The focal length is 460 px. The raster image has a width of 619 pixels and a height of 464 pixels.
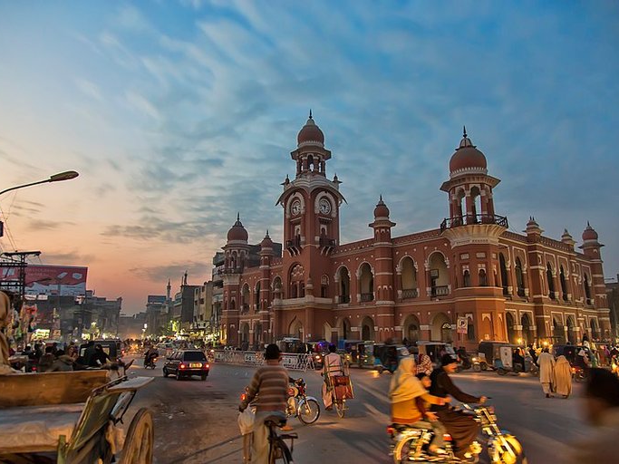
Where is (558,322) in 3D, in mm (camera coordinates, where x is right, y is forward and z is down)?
(20571, 37821, 7447)

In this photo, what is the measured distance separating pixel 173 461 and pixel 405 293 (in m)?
32.3

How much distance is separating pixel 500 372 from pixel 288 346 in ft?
60.8

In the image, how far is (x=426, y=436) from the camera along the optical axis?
5914 millimetres

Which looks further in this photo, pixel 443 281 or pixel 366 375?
pixel 443 281

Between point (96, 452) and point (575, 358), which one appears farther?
point (575, 358)

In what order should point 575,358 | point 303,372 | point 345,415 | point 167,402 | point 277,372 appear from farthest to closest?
point 303,372
point 575,358
point 167,402
point 345,415
point 277,372

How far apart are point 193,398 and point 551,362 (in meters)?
11.6

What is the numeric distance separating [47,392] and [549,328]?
1512 inches

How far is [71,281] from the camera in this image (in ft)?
175

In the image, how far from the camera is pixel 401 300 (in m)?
37.5

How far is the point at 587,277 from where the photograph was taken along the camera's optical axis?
45.6 metres

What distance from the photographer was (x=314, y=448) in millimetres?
7754

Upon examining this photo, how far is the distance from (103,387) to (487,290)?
102 ft

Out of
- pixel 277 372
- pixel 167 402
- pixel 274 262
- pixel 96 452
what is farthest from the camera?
pixel 274 262

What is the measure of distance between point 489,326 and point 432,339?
6.49 meters

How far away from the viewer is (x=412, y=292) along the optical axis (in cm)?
3707

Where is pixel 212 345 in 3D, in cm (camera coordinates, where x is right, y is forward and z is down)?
(-1196, 5631, 1404)

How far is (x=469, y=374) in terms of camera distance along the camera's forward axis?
24714 mm

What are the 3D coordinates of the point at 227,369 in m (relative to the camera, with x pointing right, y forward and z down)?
(-5.45, 30.16, 9.07)

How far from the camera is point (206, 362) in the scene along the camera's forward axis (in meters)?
21.9

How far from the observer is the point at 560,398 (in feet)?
47.0

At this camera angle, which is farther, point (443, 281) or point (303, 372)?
point (443, 281)
